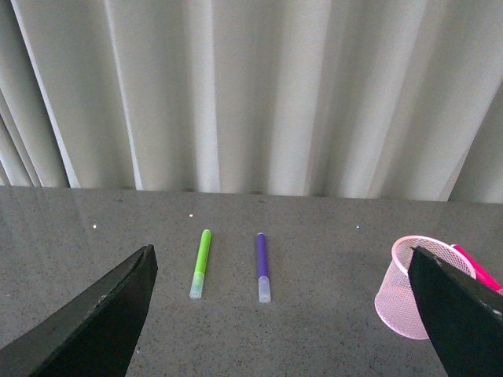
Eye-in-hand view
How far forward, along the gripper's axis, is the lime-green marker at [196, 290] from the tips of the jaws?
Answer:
23.0 centimetres or so.
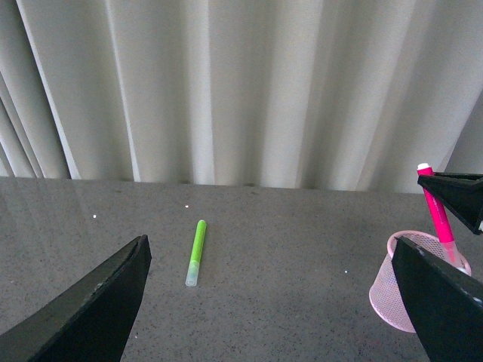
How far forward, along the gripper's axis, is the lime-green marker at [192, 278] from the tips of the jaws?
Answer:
23.1 centimetres or so.
